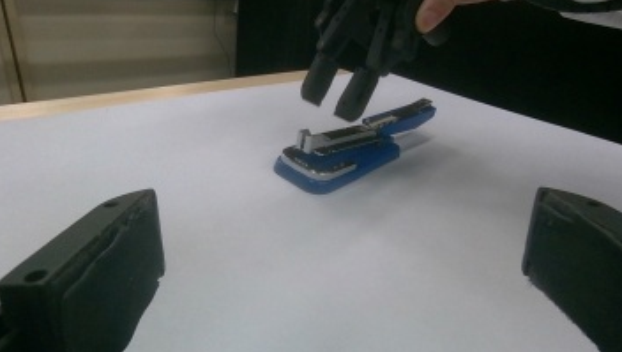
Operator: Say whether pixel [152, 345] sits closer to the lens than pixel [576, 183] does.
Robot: Yes
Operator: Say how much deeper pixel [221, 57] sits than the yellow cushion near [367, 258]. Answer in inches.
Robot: I can't see the yellow cushion here.
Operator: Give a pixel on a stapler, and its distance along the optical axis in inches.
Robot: [352, 149], 13.5 inches
